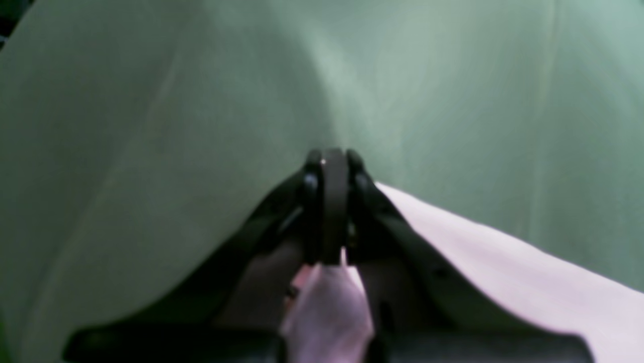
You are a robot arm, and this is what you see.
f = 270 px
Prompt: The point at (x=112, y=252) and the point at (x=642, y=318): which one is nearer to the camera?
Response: the point at (x=112, y=252)

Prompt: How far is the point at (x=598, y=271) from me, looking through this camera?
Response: about 17.9 centimetres

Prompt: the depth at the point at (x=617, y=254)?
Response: about 18.5 centimetres

